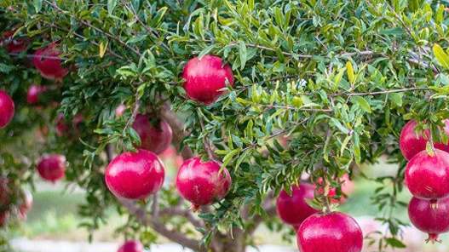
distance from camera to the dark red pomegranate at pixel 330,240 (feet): 5
